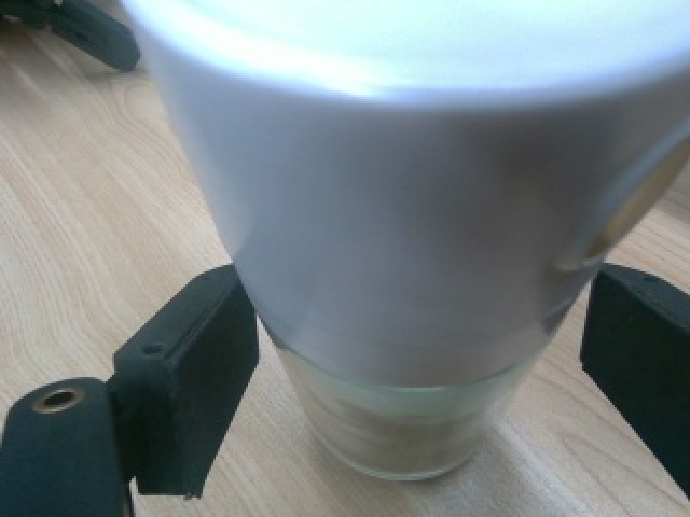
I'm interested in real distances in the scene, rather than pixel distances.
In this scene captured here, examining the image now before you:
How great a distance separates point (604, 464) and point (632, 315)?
0.233 ft

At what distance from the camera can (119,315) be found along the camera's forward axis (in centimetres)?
17.2

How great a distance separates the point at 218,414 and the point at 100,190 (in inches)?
6.59

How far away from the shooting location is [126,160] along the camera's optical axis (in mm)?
222

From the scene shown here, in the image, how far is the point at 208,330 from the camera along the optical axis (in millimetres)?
73

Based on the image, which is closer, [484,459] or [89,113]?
[484,459]

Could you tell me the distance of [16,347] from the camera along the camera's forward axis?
0.168m

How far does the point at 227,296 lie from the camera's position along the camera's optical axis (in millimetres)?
81

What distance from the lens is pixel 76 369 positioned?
0.527ft

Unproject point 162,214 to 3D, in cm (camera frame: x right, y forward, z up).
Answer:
(-7.5, 19.9, 1.8)

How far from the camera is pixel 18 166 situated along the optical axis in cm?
22.6

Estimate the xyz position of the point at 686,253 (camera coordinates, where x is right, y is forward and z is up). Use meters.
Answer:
(0.127, 0.165, 0.002)

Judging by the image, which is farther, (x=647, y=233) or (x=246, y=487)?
(x=647, y=233)

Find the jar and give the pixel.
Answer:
(430, 216)

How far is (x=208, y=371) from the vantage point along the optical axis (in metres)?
0.073

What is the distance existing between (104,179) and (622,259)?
21.8cm
